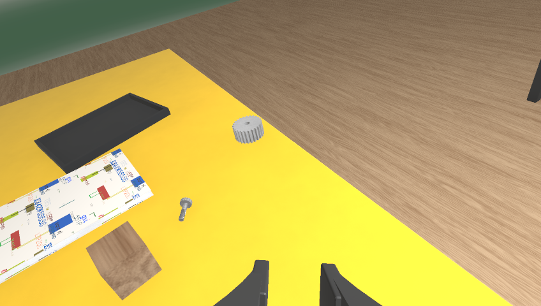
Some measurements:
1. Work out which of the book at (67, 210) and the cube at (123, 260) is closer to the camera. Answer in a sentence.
Of the book at (67, 210) and the cube at (123, 260), the lower depth value goes to the cube.
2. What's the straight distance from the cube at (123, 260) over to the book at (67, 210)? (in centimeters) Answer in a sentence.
The Euclidean distance from the cube at (123, 260) to the book at (67, 210) measures 17.6 centimeters.
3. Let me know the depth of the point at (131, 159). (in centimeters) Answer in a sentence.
The point at (131, 159) is at a depth of 50.0 centimeters.
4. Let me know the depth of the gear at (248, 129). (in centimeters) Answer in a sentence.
The gear at (248, 129) lies at roughly 46.9 centimeters from the camera.
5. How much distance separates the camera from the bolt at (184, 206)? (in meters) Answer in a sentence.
The depth of the bolt at (184, 206) is 0.381 meters.
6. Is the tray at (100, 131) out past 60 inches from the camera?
No
